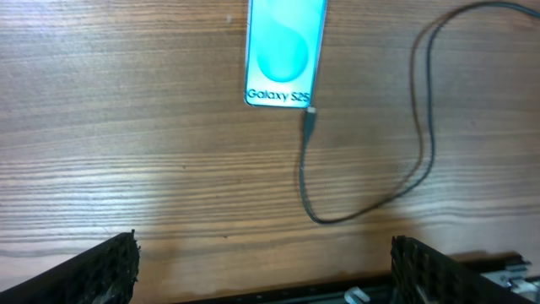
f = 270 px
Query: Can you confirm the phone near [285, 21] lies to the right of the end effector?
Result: yes
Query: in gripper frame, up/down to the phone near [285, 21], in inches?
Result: 2.8 up
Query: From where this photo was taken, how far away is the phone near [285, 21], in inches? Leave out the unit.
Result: 9.9
